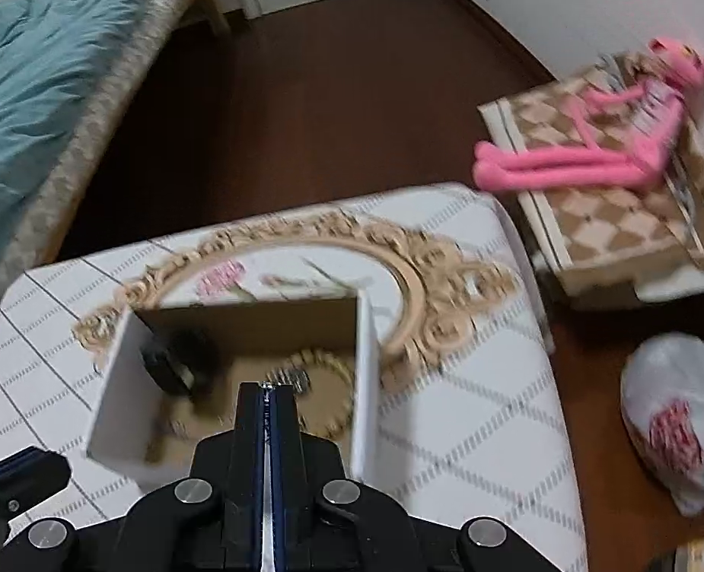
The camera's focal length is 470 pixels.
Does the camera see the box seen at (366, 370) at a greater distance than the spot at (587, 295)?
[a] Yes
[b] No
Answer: b
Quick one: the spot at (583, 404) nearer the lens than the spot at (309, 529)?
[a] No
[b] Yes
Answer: a
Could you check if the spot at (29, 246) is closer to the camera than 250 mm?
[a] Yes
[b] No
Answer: b
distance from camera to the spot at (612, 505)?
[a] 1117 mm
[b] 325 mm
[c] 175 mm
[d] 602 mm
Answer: d
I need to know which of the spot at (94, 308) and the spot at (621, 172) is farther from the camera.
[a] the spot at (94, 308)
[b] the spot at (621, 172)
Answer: b
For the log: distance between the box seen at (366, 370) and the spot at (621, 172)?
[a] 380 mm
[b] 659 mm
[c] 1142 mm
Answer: b
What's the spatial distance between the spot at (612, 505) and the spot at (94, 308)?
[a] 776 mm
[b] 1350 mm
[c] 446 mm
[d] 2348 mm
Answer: a
